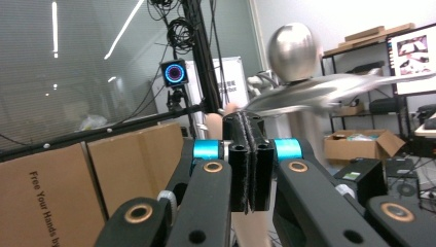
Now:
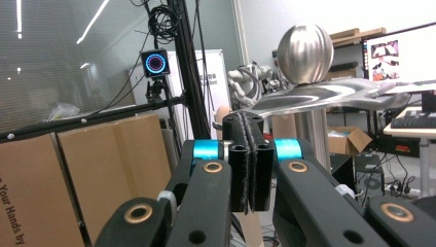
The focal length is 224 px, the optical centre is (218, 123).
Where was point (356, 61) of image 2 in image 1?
[382, 60]
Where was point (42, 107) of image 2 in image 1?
[74, 119]
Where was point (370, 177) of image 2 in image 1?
[403, 183]
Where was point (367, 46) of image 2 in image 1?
[392, 44]
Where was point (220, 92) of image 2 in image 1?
[240, 98]
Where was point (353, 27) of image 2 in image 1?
[377, 25]
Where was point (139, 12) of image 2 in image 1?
[159, 26]
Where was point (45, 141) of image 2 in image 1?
[76, 150]
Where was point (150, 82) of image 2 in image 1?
[170, 92]
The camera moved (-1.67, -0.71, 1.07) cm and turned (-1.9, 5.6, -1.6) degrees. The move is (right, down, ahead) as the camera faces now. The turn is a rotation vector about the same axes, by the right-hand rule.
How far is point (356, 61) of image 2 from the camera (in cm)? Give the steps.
Match in image 1: (382, 60)
Lens distortion: small
With the camera's turn undone = (382, 60) rotated by (1.9, -5.6, 1.6) degrees = (353, 60)
Parallax in x = 353 - 356 = -3 px, too small to triangulate
Estimated depth ≈ 253.1 cm
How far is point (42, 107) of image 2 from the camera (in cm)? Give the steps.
Match in image 1: (74, 119)
Lens distortion: small
With the camera's turn undone = (74, 119) rotated by (1.9, -5.6, 1.6) degrees = (41, 106)
Parallax in x = 41 - 42 = -1 px, too small to triangulate
Estimated depth ≈ 210.3 cm
